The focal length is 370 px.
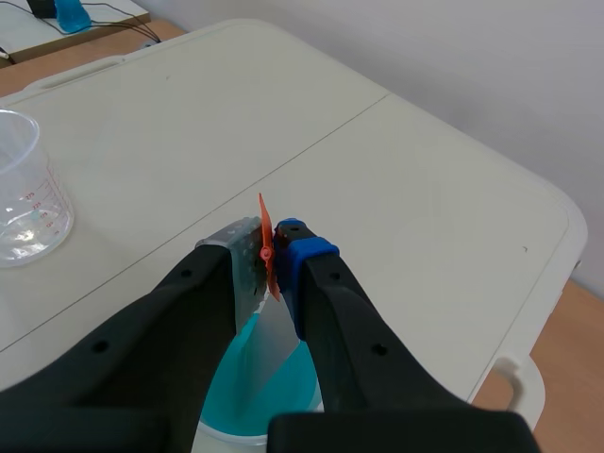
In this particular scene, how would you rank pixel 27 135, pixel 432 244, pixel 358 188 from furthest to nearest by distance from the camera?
pixel 358 188 > pixel 432 244 > pixel 27 135

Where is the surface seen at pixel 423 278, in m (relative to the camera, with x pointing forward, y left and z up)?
(0.320, -0.100, -0.047)

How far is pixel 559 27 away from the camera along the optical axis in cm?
43.8

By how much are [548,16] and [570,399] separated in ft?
1.65

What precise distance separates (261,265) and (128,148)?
30.8 cm

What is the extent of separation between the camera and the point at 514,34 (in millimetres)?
472

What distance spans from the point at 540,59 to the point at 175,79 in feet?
1.52

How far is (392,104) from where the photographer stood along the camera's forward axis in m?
0.47

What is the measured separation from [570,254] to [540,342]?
0.851 feet

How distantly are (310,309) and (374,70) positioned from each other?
0.63 metres

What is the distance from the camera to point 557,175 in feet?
1.76

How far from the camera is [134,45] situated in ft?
2.83

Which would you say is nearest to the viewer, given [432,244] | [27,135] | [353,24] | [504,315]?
[27,135]

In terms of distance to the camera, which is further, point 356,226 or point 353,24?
point 353,24

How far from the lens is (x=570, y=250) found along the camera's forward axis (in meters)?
0.36

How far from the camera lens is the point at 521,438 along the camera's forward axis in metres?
0.04

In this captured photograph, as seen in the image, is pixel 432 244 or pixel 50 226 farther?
pixel 432 244

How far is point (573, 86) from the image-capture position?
1.516ft

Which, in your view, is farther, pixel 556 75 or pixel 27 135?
pixel 556 75

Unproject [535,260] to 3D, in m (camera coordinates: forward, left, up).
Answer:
(0.345, -0.215, -0.034)

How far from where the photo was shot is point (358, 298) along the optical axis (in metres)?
0.08

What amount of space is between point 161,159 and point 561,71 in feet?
1.62

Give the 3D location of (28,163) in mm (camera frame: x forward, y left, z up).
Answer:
(231, 177, 39)
